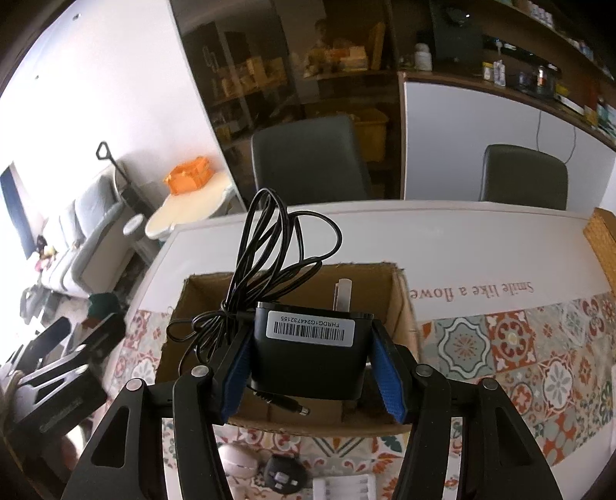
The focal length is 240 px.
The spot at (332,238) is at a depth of 18.4 inches.
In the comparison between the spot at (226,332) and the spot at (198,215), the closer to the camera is the spot at (226,332).
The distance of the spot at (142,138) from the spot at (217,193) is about 34.9 inches.
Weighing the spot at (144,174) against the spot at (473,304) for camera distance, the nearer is the spot at (473,304).
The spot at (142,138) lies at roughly 48.4 inches from the camera.
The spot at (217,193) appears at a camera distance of 48.1 inches.
